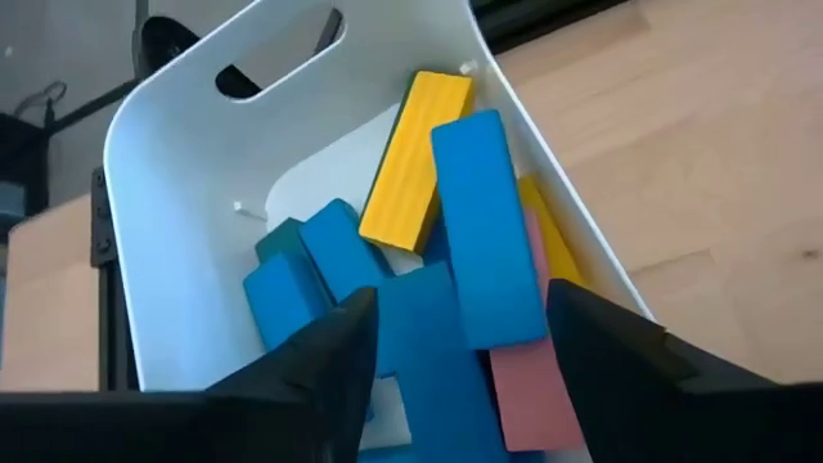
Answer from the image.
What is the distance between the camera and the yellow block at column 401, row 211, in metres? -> The depth is 0.161 metres.
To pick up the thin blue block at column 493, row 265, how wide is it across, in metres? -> It measures about 0.025 metres.
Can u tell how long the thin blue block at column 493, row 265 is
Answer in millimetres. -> Somewhere around 76 millimetres.
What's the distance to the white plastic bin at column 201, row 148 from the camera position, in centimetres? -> Approximately 18.0 centimetres.
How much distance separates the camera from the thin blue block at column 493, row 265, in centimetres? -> The depth is 13.0 centimetres.
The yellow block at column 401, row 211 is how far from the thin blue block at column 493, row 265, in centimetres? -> I'd say 4.7 centimetres.
